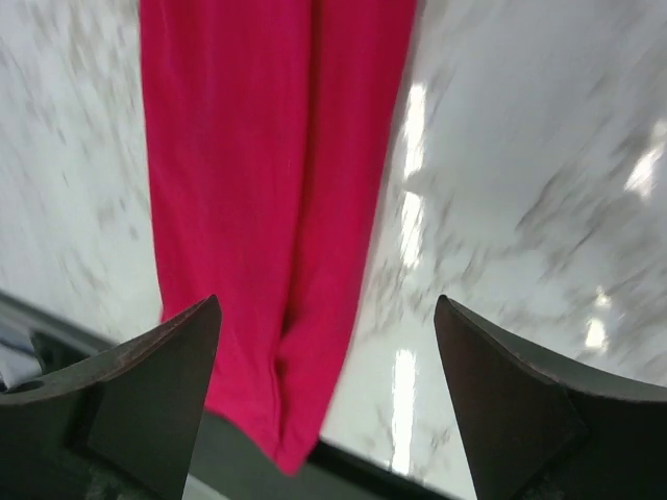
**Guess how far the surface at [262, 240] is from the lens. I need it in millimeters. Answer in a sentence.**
Measured from the camera, the surface at [262, 240] is 257 millimeters away.

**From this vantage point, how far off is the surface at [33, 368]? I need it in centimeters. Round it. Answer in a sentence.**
The surface at [33, 368] is at a depth of 61 centimeters.

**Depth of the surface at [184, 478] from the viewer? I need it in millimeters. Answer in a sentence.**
The depth of the surface at [184, 478] is 115 millimeters.

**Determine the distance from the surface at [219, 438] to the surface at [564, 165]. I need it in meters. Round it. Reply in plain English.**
Straight-line distance, the surface at [219, 438] to the surface at [564, 165]: 0.37 meters.

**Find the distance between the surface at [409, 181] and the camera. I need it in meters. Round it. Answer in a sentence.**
Seen from the camera, the surface at [409, 181] lies at a depth of 0.21 meters.

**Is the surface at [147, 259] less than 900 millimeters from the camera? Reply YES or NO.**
YES

